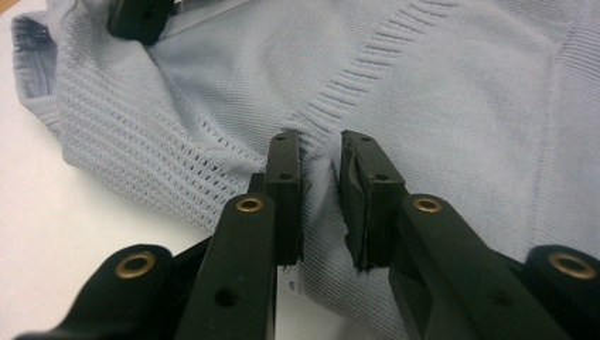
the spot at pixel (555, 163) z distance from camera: 0.094 m
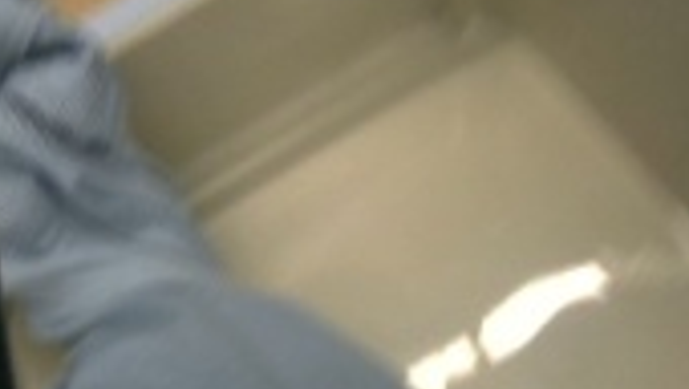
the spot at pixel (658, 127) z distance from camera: 0.212 m
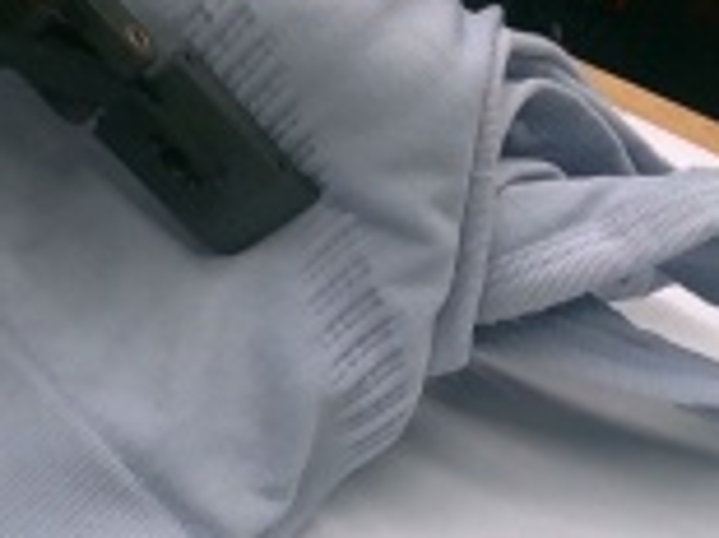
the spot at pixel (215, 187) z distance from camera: 0.195 m
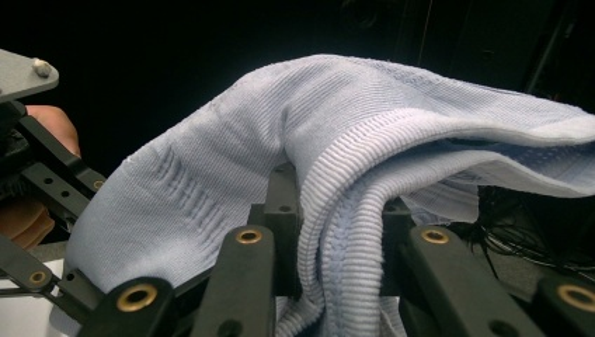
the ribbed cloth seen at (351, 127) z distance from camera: 0.085 m
